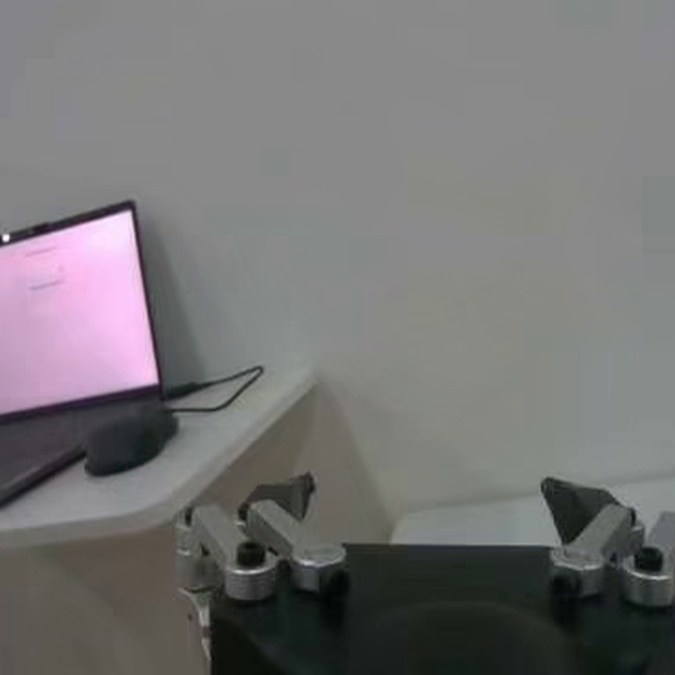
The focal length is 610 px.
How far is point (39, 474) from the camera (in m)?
0.543
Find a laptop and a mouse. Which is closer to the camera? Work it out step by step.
Laptop: pixel (13, 360), depth ~ 77.8 cm
Mouse: pixel (129, 439), depth ~ 53.2 cm
Depths: 53.2 < 77.8
Closer to the camera: mouse
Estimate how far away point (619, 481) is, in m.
0.697
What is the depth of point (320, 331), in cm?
73.7
